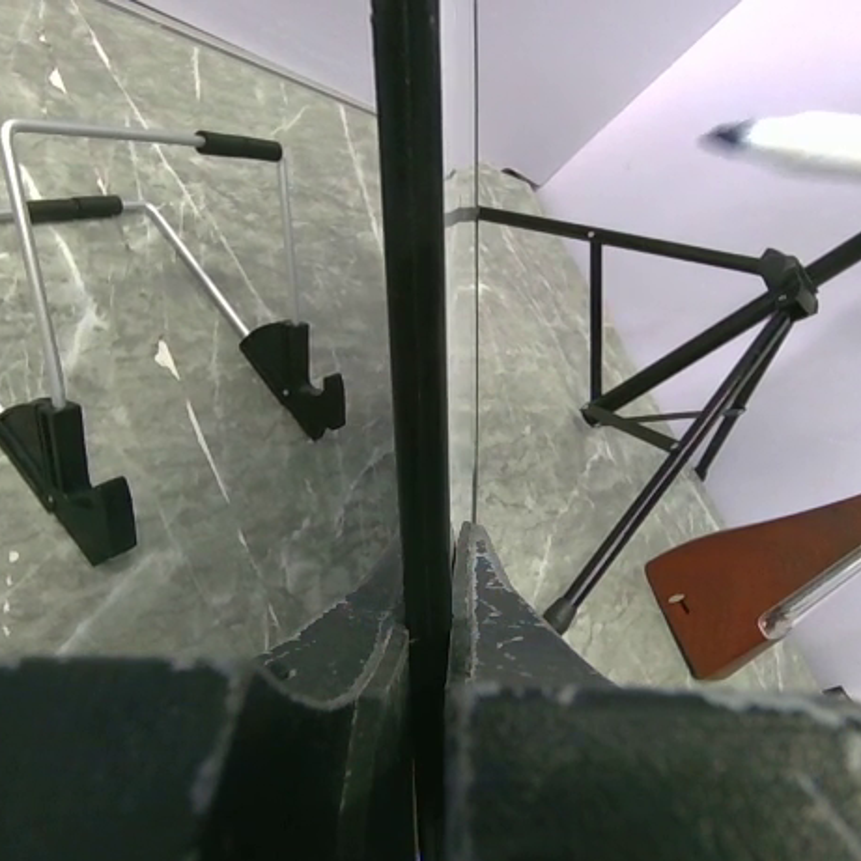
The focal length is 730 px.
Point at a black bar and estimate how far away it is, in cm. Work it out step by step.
Location: (75, 206)
Endpoints: (29, 213), (122, 204)
Size in pixels = sqrt((122 - 29)^2 + (213 - 204)^2) = 93 px
Real size: about 5.0 cm
Distance = focal length * real size / size in pixels = 730 * 5.0 / 93 = 39.2 cm
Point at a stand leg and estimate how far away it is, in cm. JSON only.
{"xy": [761, 344], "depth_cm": 54.2}
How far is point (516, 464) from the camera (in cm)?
56.8
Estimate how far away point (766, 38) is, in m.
0.792
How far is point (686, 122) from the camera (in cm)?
84.9
